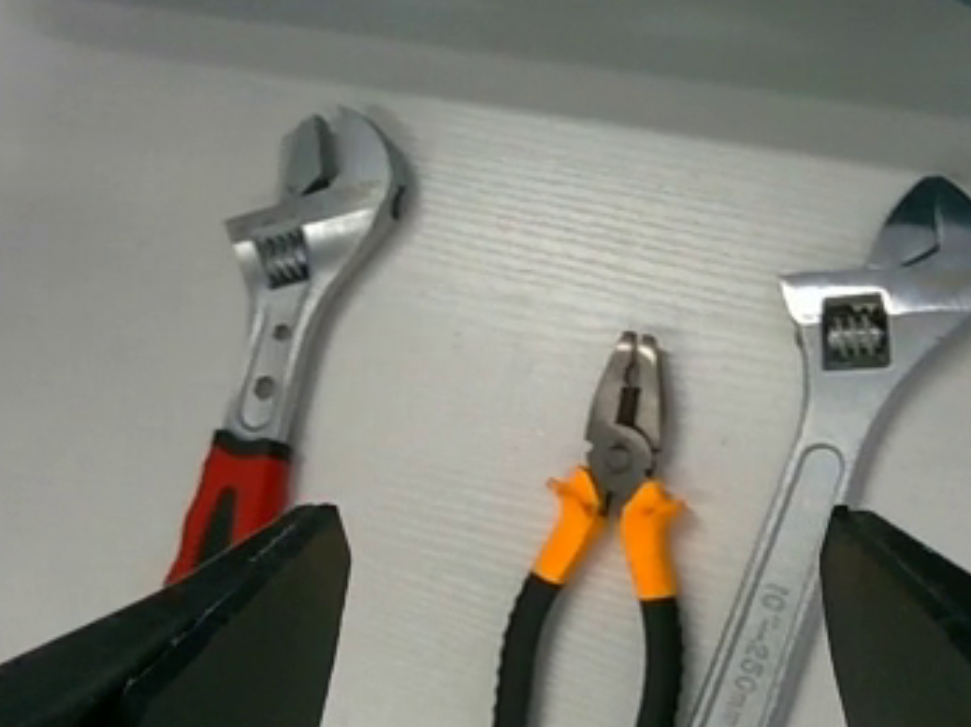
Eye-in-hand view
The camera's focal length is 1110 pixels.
In this photo, is the yellow pliers near (615, 481) on the left or the right side of the gripper?
Options: left | right
Answer: right
Horizontal direction for moving the yellow pliers near (615, 481) to the silver wrench near (871, 324)? (left/right)
Options: right | left
Answer: right
Can you tell me if the yellow pliers near (615, 481) is right or left of the red-handled wrench near (301, 242) in this shot?
Options: left | right
Answer: right
Would a 9 cm advance along the gripper axis move the fingertips beyond the level of the red-handled wrench near (301, 242)?
Options: Yes | No
Answer: No
If someone slid the yellow pliers near (615, 481) over to the red-handled wrench near (301, 242), would it travel up or down in the frame?
Options: up | down
Answer: up
If the robot picked up the yellow pliers near (615, 481), which way would it have to carry it in the image to reach the silver wrench near (871, 324), down or up?
Options: up | down
Answer: up
